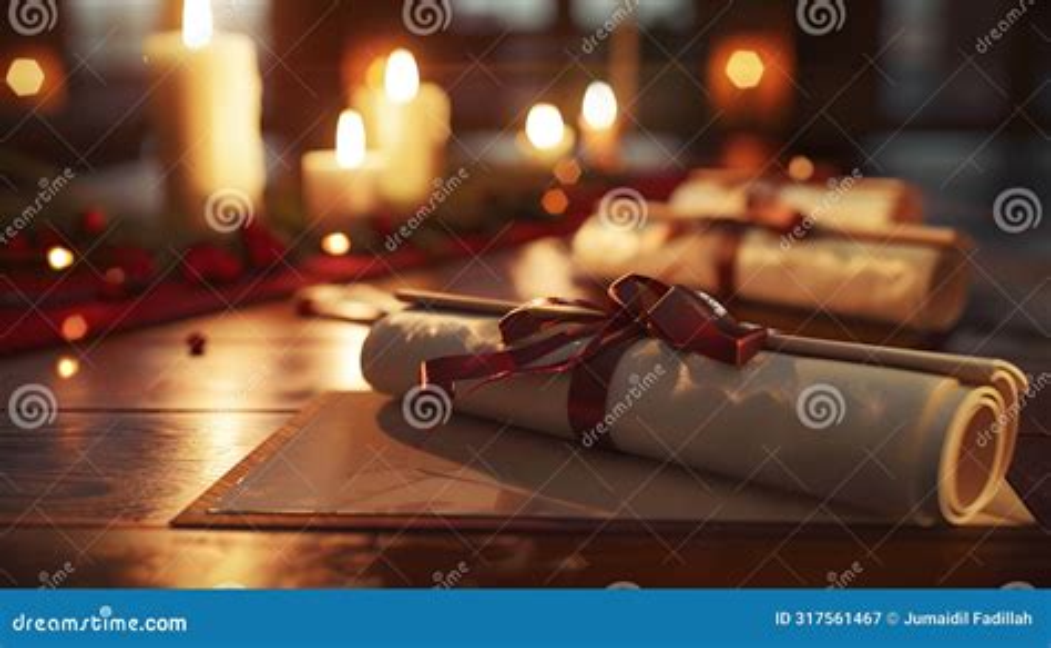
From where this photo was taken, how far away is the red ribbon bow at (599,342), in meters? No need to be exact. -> 0.79 meters
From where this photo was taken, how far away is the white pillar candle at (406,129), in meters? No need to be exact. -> 1.33 meters
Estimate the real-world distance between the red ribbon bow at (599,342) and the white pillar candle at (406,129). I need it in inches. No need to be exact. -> 22 inches
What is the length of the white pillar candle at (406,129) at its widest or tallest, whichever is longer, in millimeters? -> 100 millimeters
